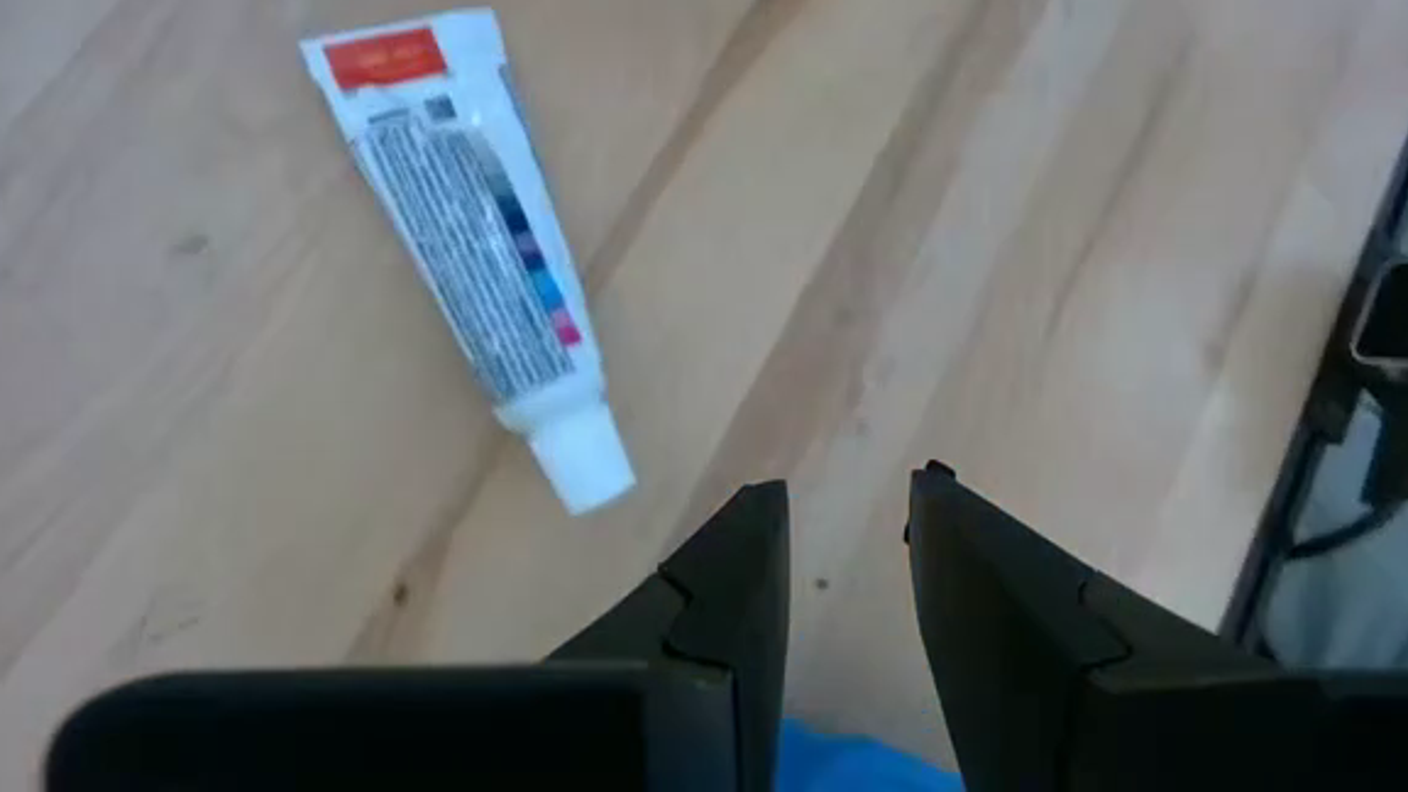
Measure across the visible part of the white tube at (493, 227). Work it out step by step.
Actual size ≈ 10.2 cm
Edge pixels: (392, 25), (626, 492)
Size in pixels = √((626 − 392)² + (492 − 25)²) = 522 px
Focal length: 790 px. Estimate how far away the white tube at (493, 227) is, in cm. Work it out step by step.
Distance = focal length × actual size ÷ size in pixels = 790 × 10.2 ÷ 522 = 15.4 cm
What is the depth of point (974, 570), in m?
0.079
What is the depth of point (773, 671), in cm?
7.9
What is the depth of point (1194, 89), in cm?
25.0
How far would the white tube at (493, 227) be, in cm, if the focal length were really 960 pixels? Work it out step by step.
Distance = focal length × actual size ÷ size in pixels = 960 × 10.2 ÷ 522 = 18.8 cm
